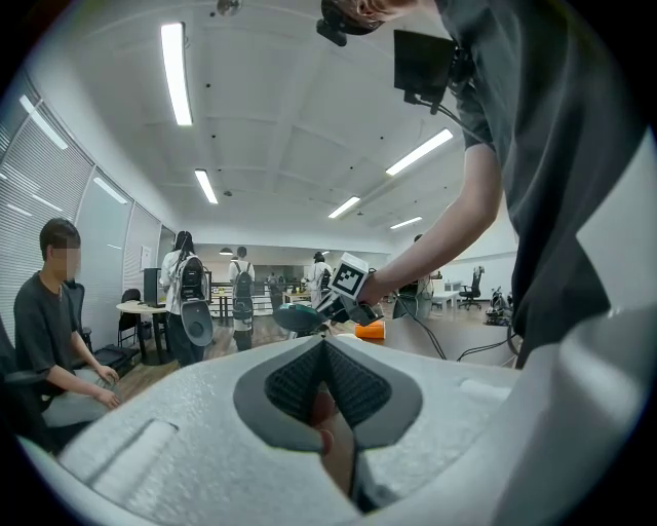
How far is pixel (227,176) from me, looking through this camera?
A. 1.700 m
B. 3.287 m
B
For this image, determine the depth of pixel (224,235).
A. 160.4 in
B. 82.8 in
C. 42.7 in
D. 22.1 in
A
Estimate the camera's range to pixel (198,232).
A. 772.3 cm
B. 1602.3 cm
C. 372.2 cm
C
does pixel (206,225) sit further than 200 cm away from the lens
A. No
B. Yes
B
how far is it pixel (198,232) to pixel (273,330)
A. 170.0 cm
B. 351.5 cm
B
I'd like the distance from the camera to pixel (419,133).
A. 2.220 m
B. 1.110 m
A
